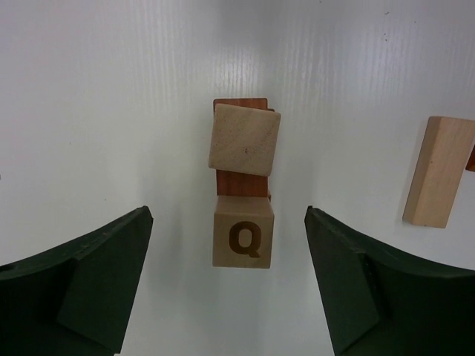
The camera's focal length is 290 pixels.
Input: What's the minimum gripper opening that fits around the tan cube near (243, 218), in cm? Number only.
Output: 2.8
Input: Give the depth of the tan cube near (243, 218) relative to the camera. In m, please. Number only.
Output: 0.140
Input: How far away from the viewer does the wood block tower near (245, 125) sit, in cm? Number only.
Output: 13.0
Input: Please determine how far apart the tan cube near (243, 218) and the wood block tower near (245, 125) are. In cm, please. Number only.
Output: 4.4
